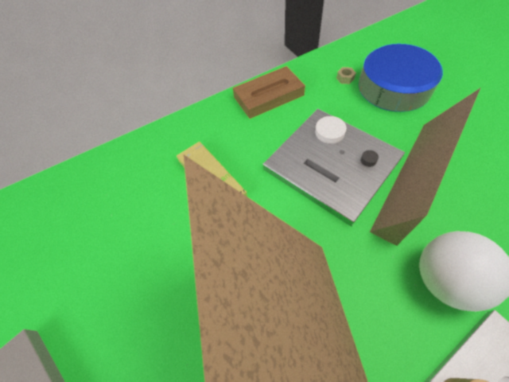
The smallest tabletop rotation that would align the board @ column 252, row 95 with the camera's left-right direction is 27 deg.
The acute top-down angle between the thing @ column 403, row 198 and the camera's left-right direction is 56 deg.
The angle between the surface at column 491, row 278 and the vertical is 65 deg.
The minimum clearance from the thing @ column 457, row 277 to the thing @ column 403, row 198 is 0.6 in.
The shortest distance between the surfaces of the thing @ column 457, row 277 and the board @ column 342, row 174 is 2.2 in.
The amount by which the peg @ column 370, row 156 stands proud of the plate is 0.3 in.
